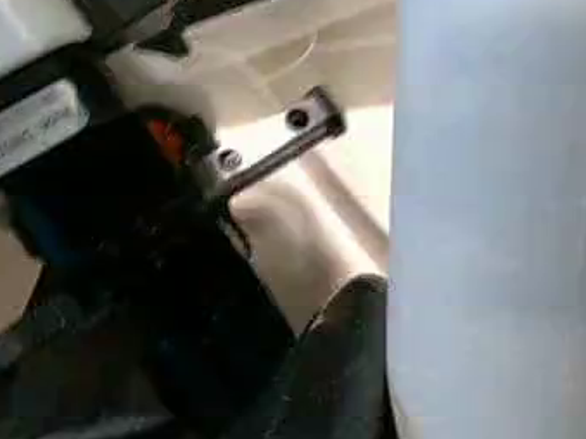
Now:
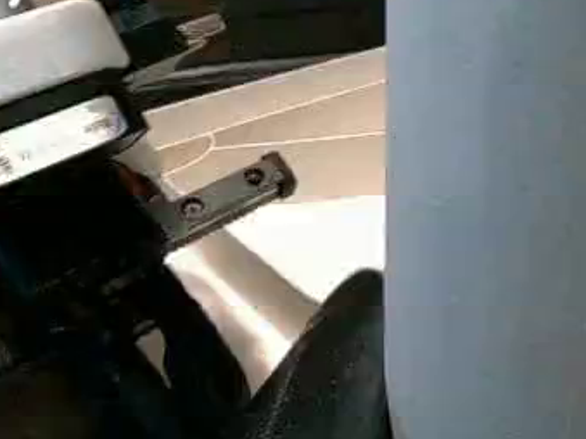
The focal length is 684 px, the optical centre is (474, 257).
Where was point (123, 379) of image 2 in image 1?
[194, 325]
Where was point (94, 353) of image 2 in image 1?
[166, 300]
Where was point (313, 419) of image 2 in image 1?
on the gripper
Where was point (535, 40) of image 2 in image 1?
out of view
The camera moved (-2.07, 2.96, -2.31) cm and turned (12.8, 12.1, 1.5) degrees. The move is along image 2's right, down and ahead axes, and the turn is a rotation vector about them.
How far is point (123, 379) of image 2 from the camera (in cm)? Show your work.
Match in image 1: (194, 325)
Lens distortion: small
Without the rotation = (194, 325) rotated by (-12.8, -12.1, -1.5) degrees = (-12, 516)
Disparity in y = 516 - 379 = 137 px
Pixels from centre = 516 - 257 = 259 px
Depth = (focal length * move down - pixels from centre * move ahead) / disparity = (684 * 2.96 - 259 * (-2.31)) / 137 = (2024.64 - (-598.29)) / 137 = 2622.93 / 137 = 19.1 cm
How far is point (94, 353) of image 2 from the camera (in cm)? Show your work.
Match in image 1: (166, 300)
Lens distortion: small
Without the rotation = (166, 300) rotated by (-12.8, -12.1, -1.5) degrees = (-46, 488)
Disparity in x = -46 - 94 = -140 px
Pixels from centre = -46 - 474 = -520 px
Depth = (focal length * move right - pixels from centre * move ahead) / disparity = (684 * (-2.07) - (-520) * (-2.31)) / (-140) = (-1415.88 - 1201.2) / (-140) = -2617.08 / (-140) = 18.7 cm
